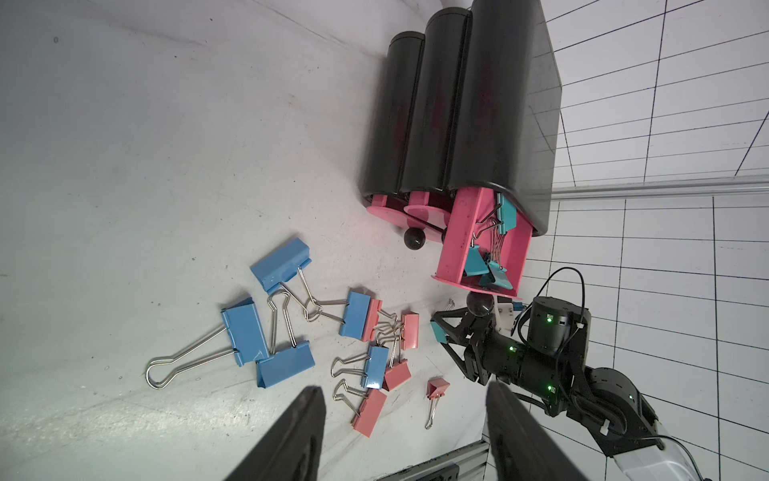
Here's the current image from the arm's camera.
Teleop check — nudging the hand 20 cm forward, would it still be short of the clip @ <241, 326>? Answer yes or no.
no
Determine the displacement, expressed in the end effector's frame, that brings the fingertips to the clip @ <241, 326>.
Go 0.133 m left, 0.079 m down and 0.115 m forward.
